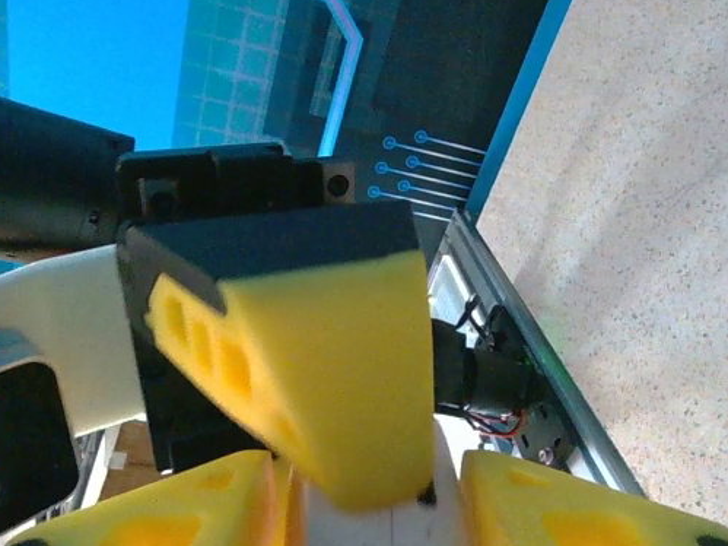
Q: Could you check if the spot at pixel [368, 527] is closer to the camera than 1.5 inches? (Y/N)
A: N
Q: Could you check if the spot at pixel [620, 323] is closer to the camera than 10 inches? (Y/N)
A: N
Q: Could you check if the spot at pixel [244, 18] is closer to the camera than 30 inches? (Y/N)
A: Y
